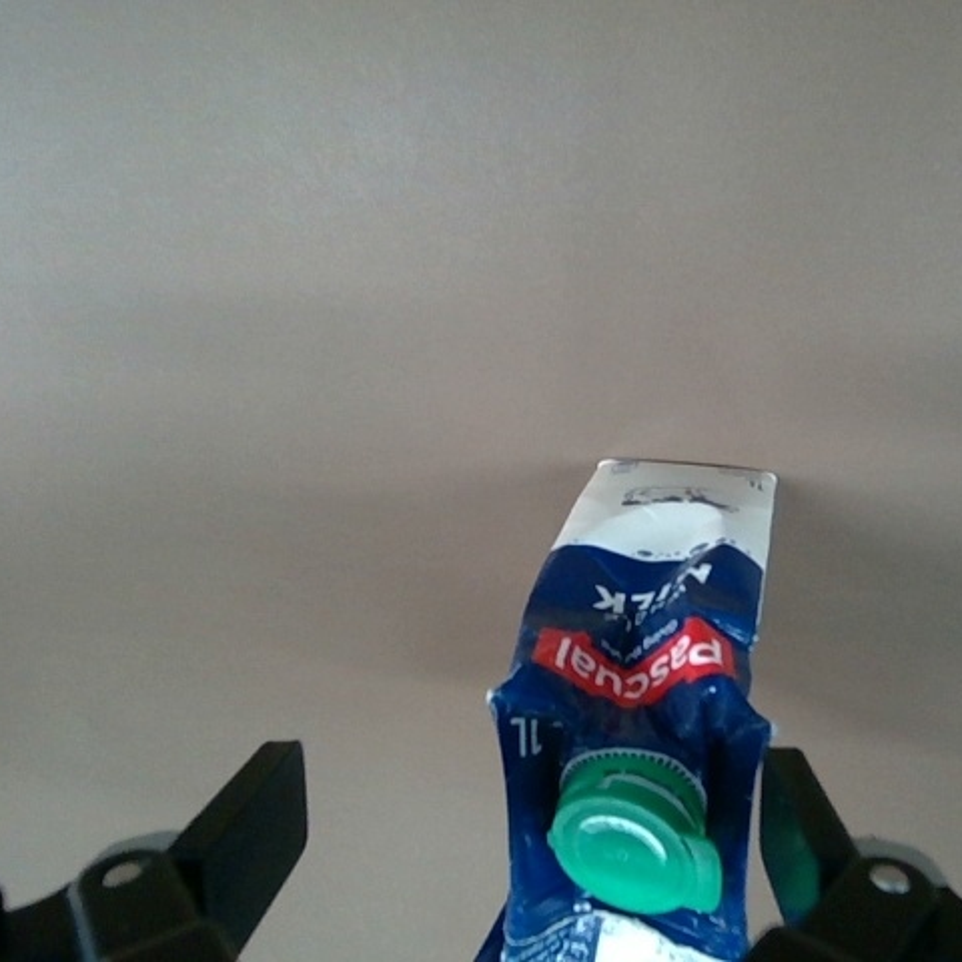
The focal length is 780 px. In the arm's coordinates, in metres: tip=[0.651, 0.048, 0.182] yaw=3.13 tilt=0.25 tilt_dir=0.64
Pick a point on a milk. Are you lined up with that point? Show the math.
Milk: at (638, 692)
Spot straight below the gripper: (541, 766)
Gap right in the image ~ 0.019 m
Gap up in the image ~ 0.009 m
Image right, in the arm's axes = (cos(yaw), sin(yaw)) = (cos(3.13), sin(3.13)) = (-1.000, 0.012)
Image up, in the arm's axes = (-sin(yaw), cos(yaw)) = (-0.012, -1.000)
Move = gap right * image right + gap up * image up = 0.019 * (-1.000, 0.012) + 0.009 * (-0.012, -1.000) = (-0.019, -0.009) m
New position = tip + move = (0.651, 0.048) + (-0.019, -0.009) = (0.632, 0.039) m
Distance to move = sqrt((-0.019)**2 + (-0.009)**2) = 0.021 m
Lined up (within 0.02 m)? 0.021 >= 0.02, so no
